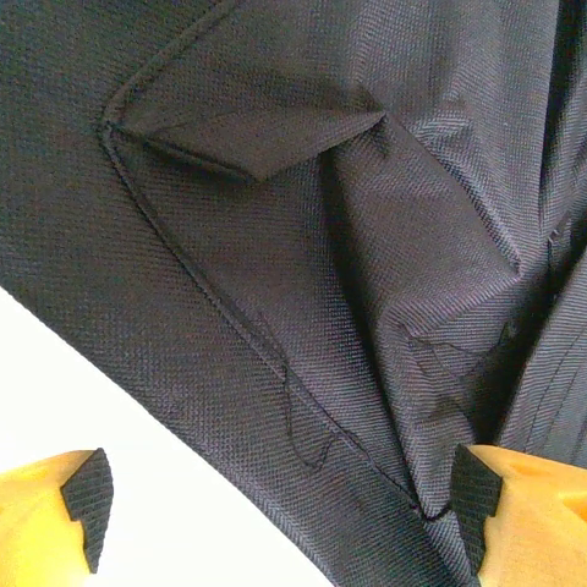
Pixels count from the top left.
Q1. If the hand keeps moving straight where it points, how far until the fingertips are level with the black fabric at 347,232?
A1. Approx. 45 millimeters

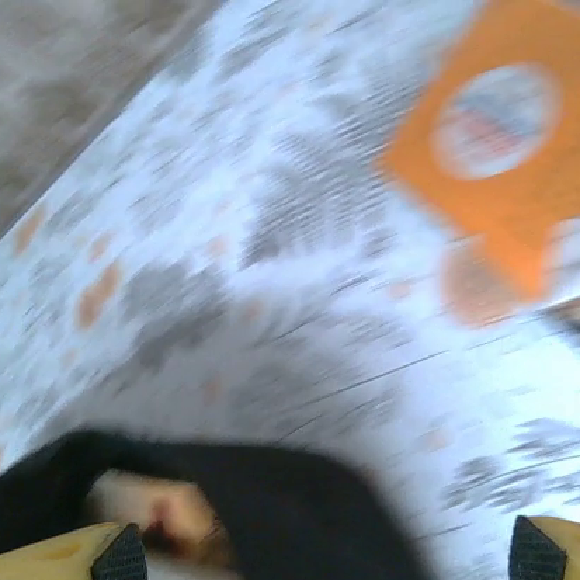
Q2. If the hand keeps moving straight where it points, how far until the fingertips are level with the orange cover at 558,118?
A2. Approx. 172 millimeters

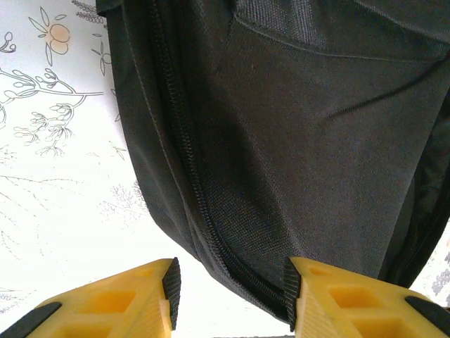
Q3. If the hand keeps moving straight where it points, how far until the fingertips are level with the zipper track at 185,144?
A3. Approx. 39 millimeters

